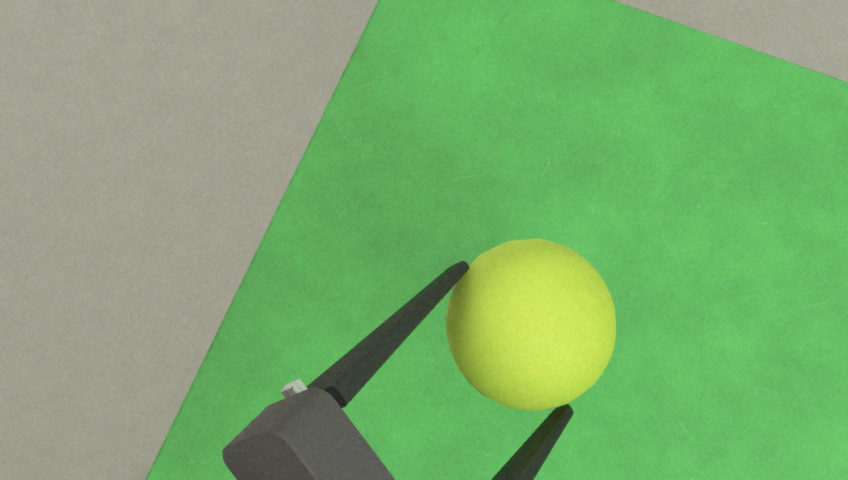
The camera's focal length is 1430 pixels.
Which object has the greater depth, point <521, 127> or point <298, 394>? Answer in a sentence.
That would be point <521, 127>.

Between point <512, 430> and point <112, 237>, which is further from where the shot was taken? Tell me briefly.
point <112, 237>

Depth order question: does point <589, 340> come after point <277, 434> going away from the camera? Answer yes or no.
Yes.

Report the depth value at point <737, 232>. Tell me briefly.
About 82.3 centimeters.

